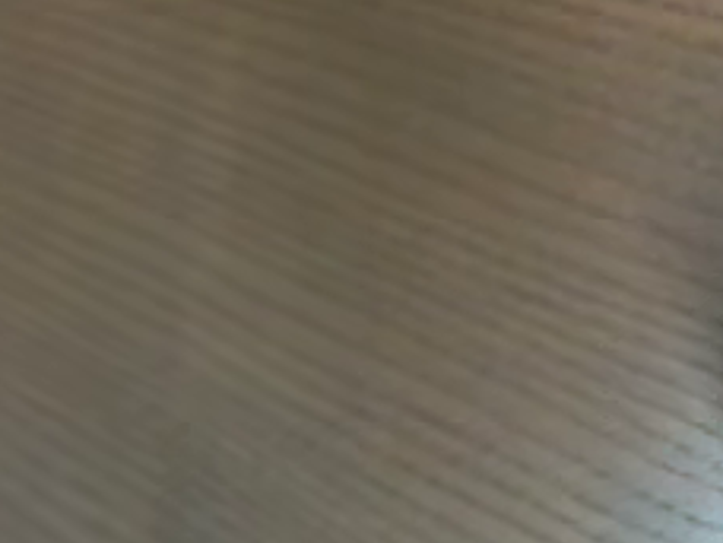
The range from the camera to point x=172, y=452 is 0.197 metres.
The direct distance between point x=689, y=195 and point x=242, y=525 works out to 0.100 metres.
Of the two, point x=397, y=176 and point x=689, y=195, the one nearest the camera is point x=689, y=195.
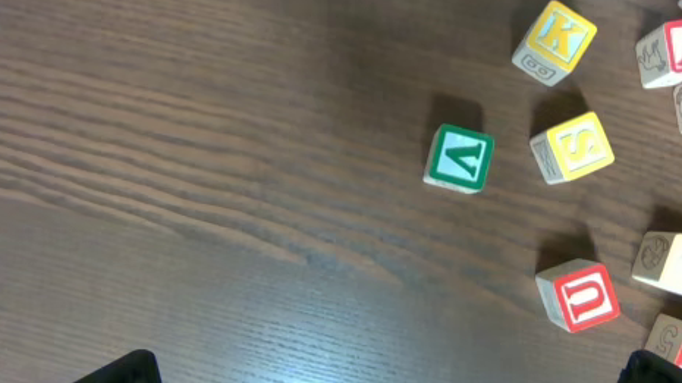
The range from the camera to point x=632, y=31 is 0.278 metres.
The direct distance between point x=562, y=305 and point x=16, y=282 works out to 0.318 metres.
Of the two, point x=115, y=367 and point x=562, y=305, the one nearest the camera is point x=115, y=367.
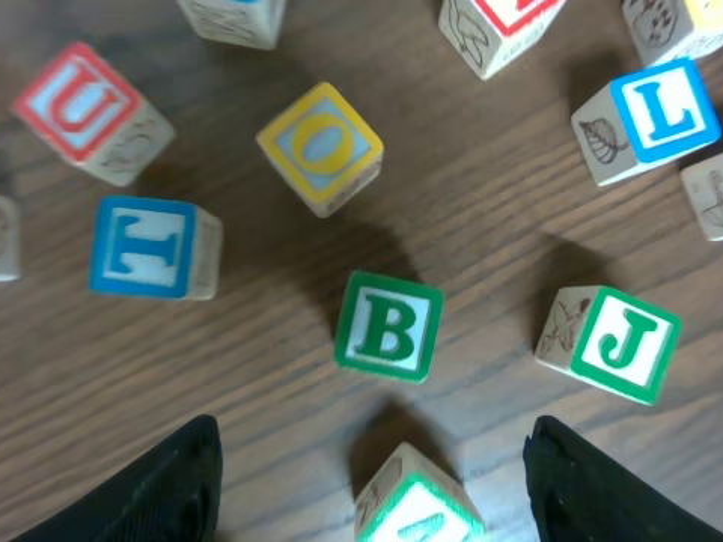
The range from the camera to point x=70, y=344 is 0.180 metres.
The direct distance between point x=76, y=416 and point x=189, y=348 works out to 0.047 metres.
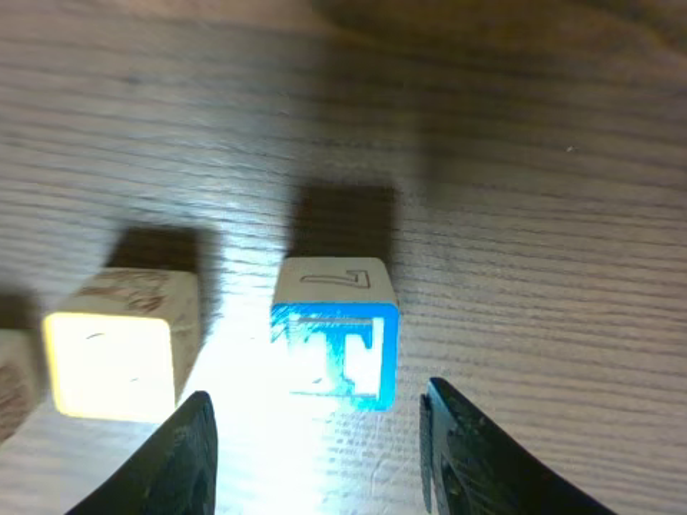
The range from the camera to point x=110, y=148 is 0.123 metres.
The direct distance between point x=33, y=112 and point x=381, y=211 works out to 0.099 metres.
